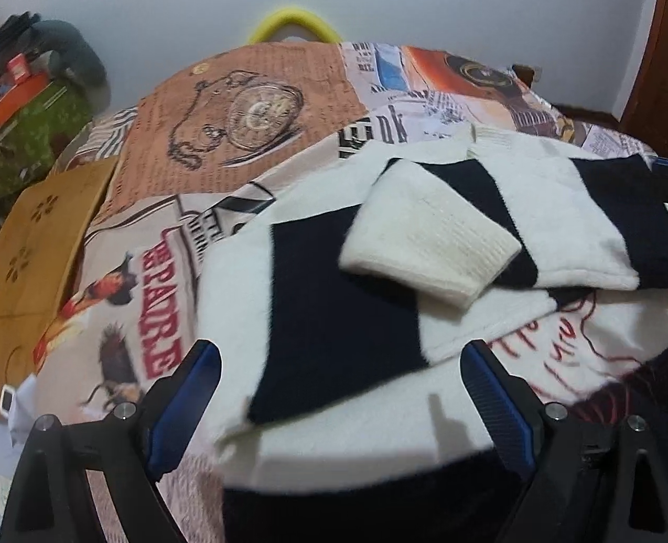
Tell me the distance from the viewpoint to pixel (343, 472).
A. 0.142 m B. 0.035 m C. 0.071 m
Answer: A. 0.142 m
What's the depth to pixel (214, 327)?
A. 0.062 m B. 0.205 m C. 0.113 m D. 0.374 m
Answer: B. 0.205 m
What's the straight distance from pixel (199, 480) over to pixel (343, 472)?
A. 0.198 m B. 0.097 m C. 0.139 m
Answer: B. 0.097 m
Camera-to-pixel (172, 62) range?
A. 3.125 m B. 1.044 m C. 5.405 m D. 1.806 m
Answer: B. 1.044 m
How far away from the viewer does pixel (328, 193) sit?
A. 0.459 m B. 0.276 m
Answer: B. 0.276 m
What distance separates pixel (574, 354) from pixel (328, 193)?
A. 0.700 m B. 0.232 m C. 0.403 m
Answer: B. 0.232 m
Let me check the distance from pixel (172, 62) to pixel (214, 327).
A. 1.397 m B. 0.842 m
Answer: A. 1.397 m
